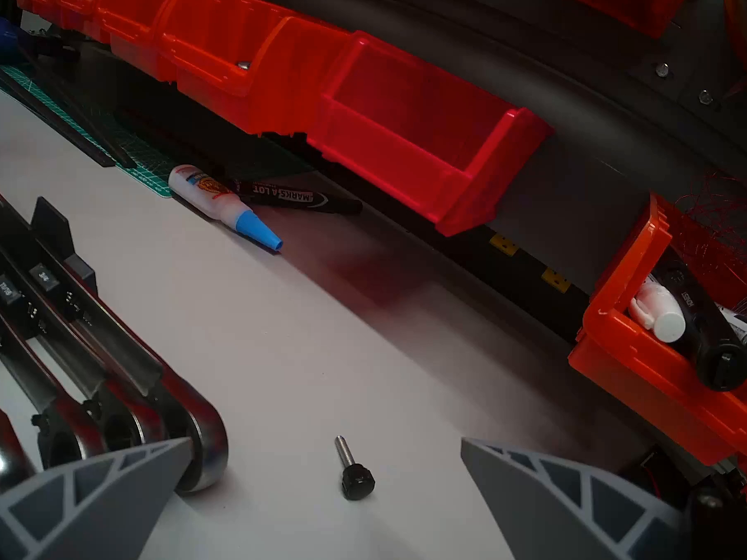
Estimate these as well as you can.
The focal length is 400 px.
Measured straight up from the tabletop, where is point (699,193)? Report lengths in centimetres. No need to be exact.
18 cm.
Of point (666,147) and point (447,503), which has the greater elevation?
Point (666,147).
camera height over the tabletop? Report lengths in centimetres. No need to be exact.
15 cm.
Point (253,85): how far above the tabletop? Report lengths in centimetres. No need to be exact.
11 cm.
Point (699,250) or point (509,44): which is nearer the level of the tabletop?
Point (699,250).
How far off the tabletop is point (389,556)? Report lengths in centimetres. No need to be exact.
0 cm.
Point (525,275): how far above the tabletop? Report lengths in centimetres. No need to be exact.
3 cm.
